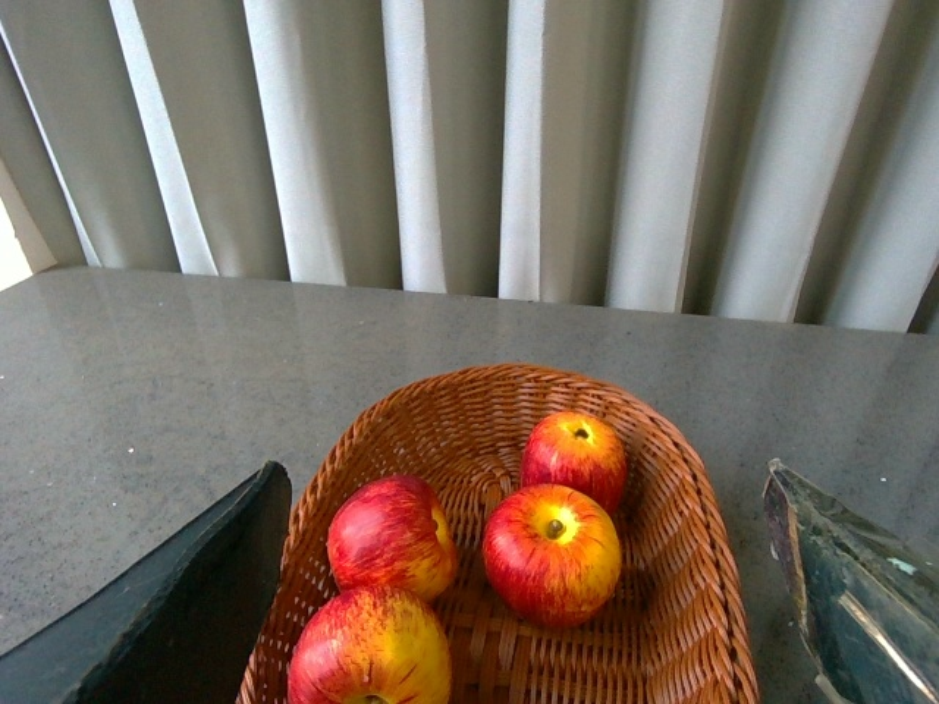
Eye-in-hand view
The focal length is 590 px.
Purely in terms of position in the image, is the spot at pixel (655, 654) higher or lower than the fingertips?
Lower

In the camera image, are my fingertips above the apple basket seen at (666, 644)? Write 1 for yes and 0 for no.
1

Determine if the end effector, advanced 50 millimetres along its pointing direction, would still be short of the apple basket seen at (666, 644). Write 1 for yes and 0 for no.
1

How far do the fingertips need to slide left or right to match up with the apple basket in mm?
Right: 95 millimetres

